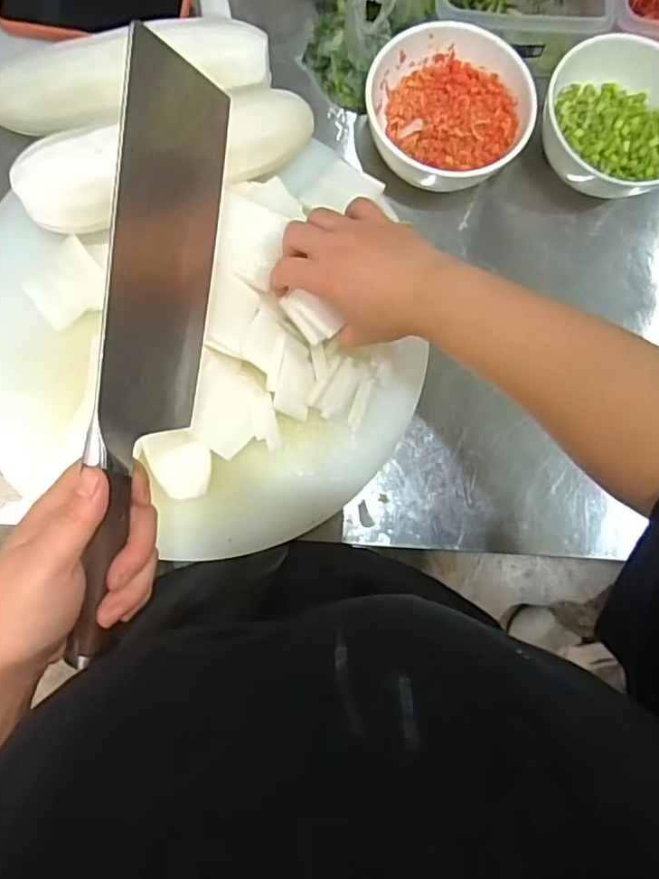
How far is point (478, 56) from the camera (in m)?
0.475
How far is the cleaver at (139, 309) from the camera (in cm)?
31.7
